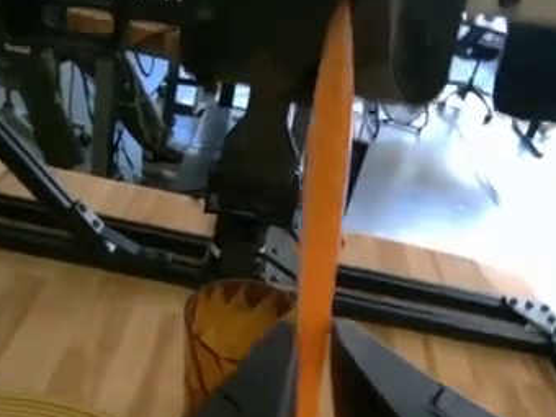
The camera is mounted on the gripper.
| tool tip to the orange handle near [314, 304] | 0.9 cm |
